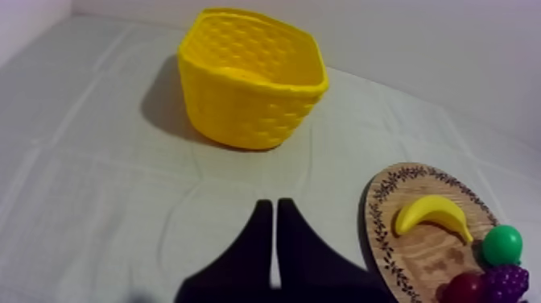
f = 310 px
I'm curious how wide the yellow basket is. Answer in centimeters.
~16.9 cm
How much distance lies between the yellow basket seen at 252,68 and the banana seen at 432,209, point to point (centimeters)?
~37.6 cm
